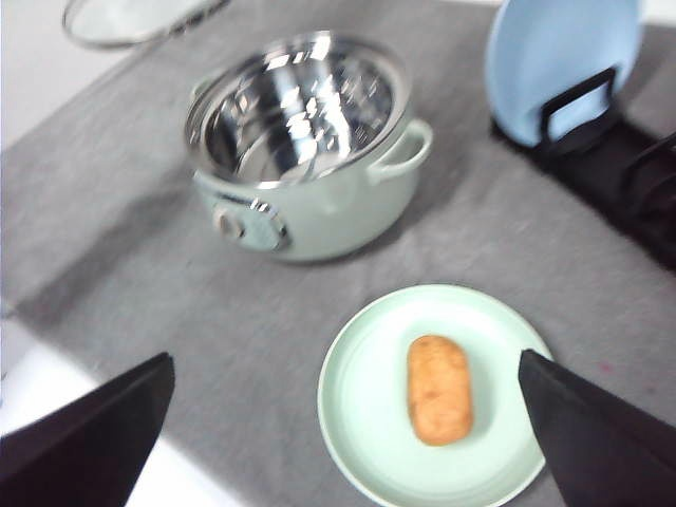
(1) Which is further into the scene, the plate or the table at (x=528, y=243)?
Solution: the table
(2) Wider than 100mm? I mean the potato. Yes or no?
Solution: no
(3) If you stretched a string from the potato at (x=440, y=390) straight to the plate at (x=359, y=424), how long would it be? Answer in millimetres.
Solution: 84mm
